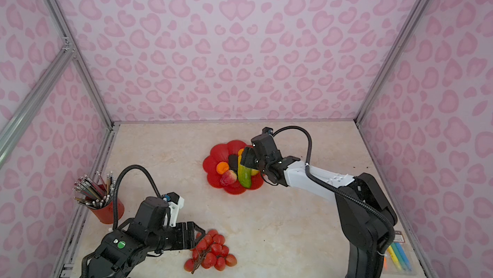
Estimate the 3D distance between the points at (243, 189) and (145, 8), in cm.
71.8
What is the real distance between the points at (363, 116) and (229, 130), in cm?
63.0
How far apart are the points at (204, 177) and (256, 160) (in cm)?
25.0
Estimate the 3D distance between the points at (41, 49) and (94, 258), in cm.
68.5
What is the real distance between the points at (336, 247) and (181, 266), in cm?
51.1
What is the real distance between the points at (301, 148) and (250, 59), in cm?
43.4
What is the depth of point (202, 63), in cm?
104.7
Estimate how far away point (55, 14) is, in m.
0.86
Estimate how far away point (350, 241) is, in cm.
54.9
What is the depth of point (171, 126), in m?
1.22
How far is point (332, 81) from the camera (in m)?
1.11
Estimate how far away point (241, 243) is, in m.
0.88
